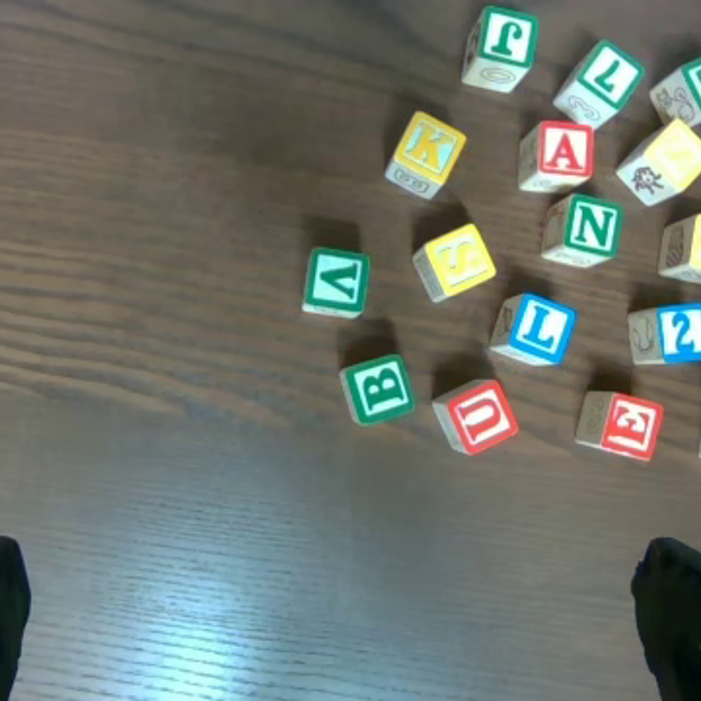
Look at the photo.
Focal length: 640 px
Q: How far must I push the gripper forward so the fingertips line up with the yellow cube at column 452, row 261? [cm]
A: 24.4
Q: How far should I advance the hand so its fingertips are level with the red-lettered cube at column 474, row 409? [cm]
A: 20.8
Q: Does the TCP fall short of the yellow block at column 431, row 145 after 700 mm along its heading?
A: no
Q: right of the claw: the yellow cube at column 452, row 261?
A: yes
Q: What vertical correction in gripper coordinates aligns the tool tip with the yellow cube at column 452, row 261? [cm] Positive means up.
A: -3.0
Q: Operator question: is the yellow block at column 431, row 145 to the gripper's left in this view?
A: no
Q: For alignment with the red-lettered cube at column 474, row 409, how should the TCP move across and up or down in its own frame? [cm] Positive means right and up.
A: [+7.6, -9.7]
